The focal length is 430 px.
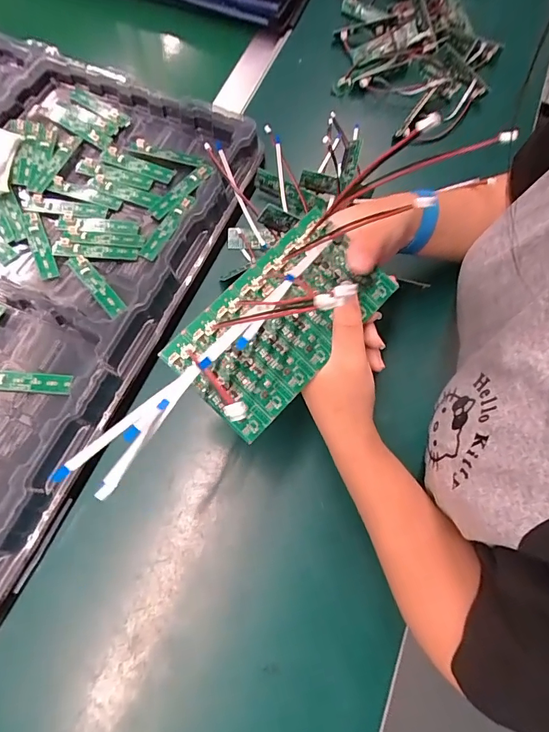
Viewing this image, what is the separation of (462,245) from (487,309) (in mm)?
100

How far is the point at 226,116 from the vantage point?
465 mm

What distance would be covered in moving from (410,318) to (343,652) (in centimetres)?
31.0

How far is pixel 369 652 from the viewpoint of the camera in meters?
0.34

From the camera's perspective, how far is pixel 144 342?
39.6cm

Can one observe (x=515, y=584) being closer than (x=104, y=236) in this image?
Yes

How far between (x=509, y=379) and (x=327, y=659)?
10.17 inches

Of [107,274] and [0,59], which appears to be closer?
[107,274]

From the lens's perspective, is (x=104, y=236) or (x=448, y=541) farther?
(x=104, y=236)

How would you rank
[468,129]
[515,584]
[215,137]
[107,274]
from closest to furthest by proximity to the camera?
1. [515,584]
2. [107,274]
3. [215,137]
4. [468,129]

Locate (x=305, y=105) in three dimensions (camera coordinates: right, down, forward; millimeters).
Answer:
(43, -368, 601)

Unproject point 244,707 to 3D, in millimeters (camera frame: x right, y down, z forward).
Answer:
(-23, 263, 328)

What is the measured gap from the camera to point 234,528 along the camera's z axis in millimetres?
373

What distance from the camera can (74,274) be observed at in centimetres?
41.4

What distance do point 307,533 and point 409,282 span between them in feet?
0.86

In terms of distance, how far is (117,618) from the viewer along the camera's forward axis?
34.4 cm

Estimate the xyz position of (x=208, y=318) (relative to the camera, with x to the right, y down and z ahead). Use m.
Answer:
(-0.044, -0.032, 0.284)

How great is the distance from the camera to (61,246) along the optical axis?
1.385 ft

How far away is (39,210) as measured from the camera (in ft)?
1.44

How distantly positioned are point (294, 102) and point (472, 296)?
41.2 centimetres

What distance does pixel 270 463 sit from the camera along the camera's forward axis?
1.275ft

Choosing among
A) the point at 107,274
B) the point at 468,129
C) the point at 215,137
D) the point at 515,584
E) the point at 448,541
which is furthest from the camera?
the point at 468,129

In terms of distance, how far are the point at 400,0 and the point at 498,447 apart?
25.56 inches
